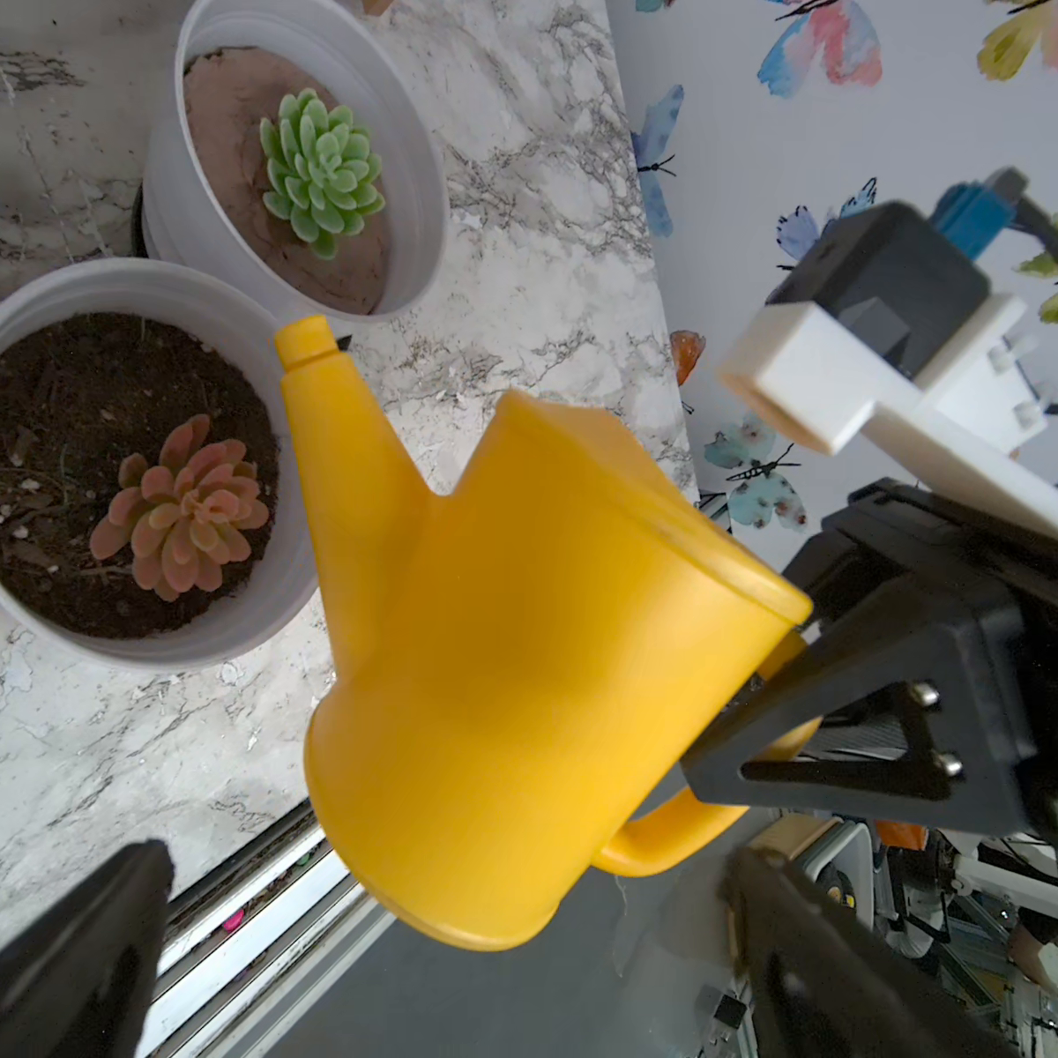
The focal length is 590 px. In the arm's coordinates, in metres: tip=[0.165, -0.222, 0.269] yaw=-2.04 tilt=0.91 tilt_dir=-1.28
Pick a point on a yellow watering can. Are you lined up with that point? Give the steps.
Yellow watering can: at (565, 707)
Spot straight below the gripper: (77, 701)
Error right in the image: about 0.046 m
Error up in the image: about 0.019 m
Image right, in the arm's axes = (cos(yaw), sin(yaw)) = (cos(-2.04), sin(-2.04)) = (-0.452, -0.892)
Image up, in the arm's axes = (-sin(yaw), cos(yaw)) = (0.892, -0.452)
Move = error right * image right + error up * image up = 0.046 * (-0.452, -0.892) + 0.019 * (0.892, -0.452) = (-0.004, -0.050) m
New position = tip + move = (0.165, -0.222) + (-0.004, -0.050) = (0.161, -0.272) m
Length of the move = sqrt((-0.004)^2 + (-0.050)^2) = 0.050 m
Lined up (within 0.02 m)? 0.050 >= 0.02, so no
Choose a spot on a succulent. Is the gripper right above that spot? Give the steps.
Succulent: at (324, 170)
Spot straight below the gripper: (77, 701)
Error right in the image: about 0.056 m
Error up in the image: about 0.215 m
Image right, in the arm's axes = (cos(yaw), sin(yaw)) = (cos(-2.04), sin(-2.04)) = (-0.452, -0.892)
Image up, in the arm's axes = (-sin(yaw), cos(yaw)) = (0.892, -0.452)
Move = error right * image right + error up * image up = 0.056 * (-0.452, -0.892) + 0.215 * (0.892, -0.452) = (0.166, -0.147) m
New position = tip + move = (0.165, -0.222) + (0.166, -0.147) = (0.331, -0.369) m
Length of the move = sqrt(0.166^2 + (-0.147)^2) = 0.222 m
Lined up (within 0.02 m)? 0.222 >= 0.02, so no
